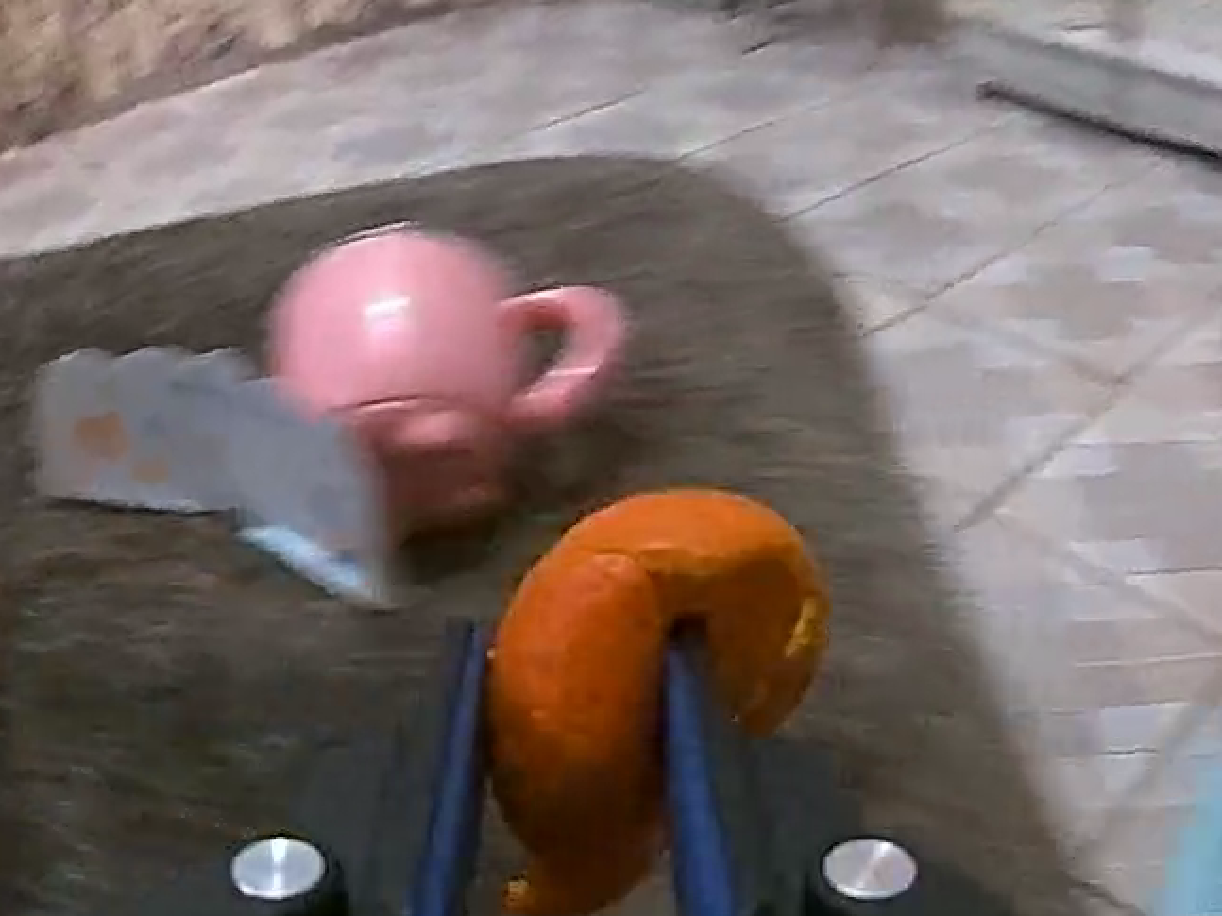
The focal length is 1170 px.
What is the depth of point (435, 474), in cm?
32.5
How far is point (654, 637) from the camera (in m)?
0.110
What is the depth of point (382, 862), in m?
0.079
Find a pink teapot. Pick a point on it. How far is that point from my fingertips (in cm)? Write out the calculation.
Where the fingertips would meet: pixel (579, 665), depth ≈ 12.9 cm
Pink teapot: pixel (397, 337), depth ≈ 33.0 cm
Ahead = object depth - fingertip depth = 33.0 - 12.9 = 20.1 cm
Right of the fingertips ≈ -5.0 cm
Down from the fingertips ≈ -3.8 cm
Straight-line distance = √(ahead² + right² + down²) = √(20.1² + (-5.0)² + (-3.8)²) = 21.1 cm
